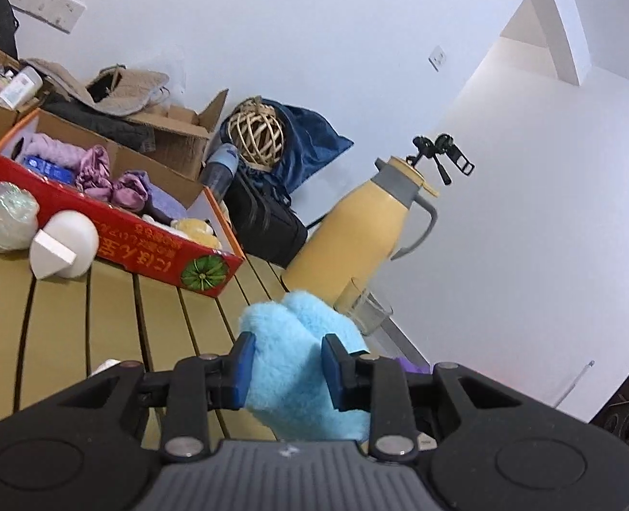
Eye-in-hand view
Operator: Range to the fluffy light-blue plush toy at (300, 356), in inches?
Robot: 5.8 inches
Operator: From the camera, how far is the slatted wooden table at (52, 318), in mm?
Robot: 243 millimetres
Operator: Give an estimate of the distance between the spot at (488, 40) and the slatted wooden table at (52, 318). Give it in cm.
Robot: 188.2 centimetres
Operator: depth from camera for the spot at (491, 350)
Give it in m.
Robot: 1.931 metres
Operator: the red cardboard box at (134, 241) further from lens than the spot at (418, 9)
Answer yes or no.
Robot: No
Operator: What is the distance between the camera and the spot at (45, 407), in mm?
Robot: 59 millimetres
